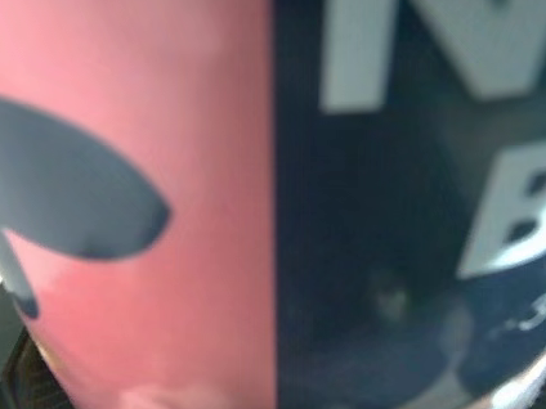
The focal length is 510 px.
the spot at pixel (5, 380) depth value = 2 in
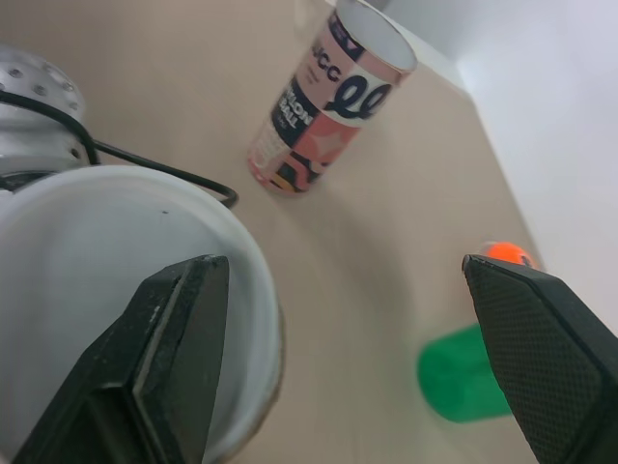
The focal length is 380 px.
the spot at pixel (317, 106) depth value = 11 in
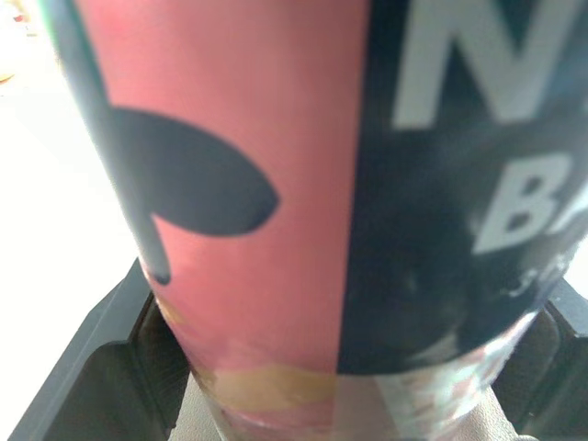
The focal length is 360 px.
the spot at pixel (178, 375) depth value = 3 in
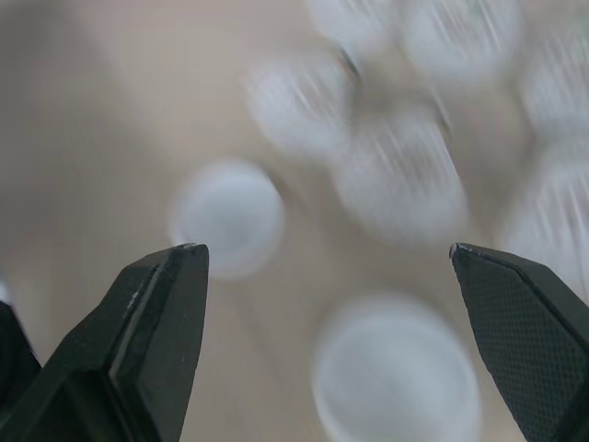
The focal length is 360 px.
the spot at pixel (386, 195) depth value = 7 in
